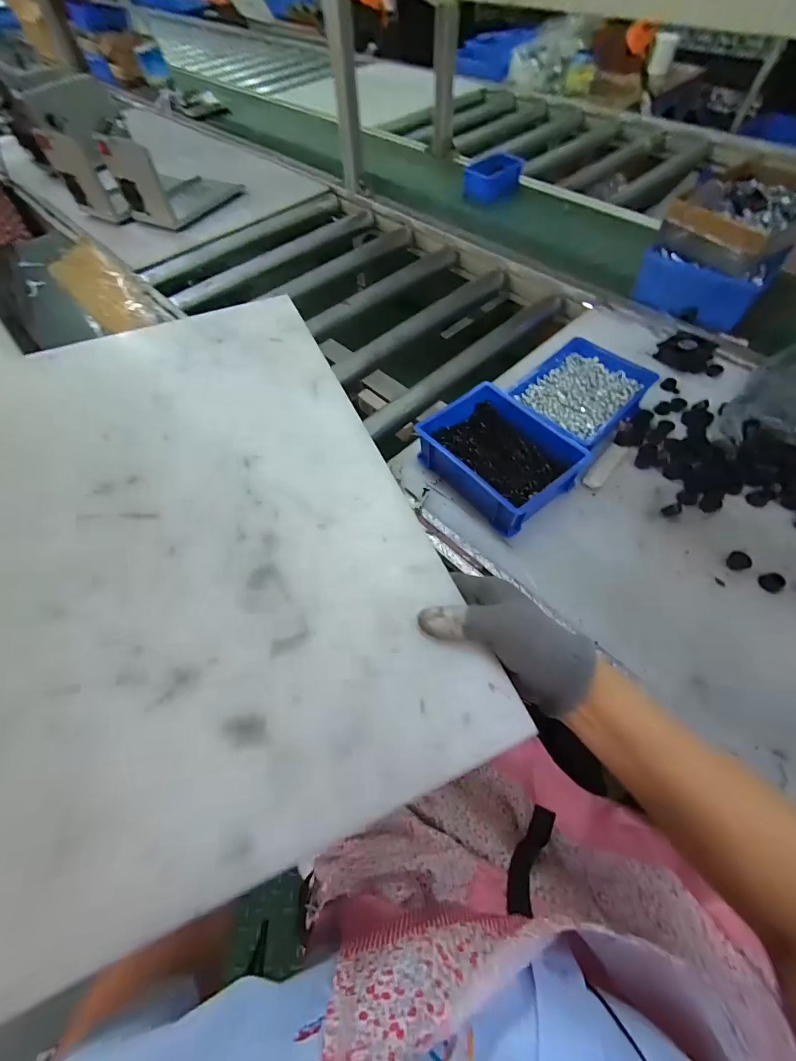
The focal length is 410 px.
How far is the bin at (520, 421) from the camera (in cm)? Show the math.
Endpoints: (446, 405), (551, 500)
Physical span ≈ 19.9 cm
Span in the image = √((551 − 446)² + (500 − 405)²) = 142 px
Distance = focal length × physical span / span in the image = 410 × 19.9 / 142 = 57.5 cm
